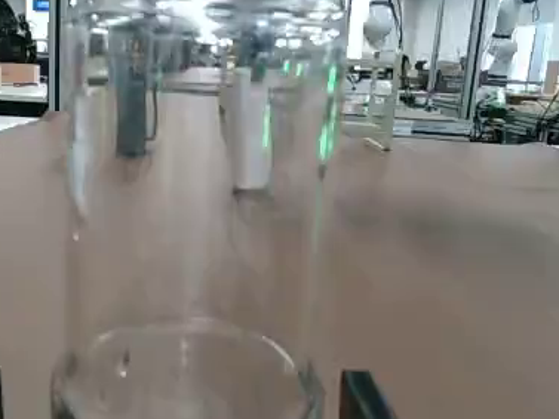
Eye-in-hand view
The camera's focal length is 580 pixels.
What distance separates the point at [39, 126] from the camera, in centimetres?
108.1 cm
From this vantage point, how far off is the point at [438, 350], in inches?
12.1 in
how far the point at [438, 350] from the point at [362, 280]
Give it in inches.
3.8 in
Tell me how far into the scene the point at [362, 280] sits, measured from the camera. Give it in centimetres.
39.8 cm
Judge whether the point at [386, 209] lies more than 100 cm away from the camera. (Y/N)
N
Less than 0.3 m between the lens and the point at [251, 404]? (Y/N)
Y
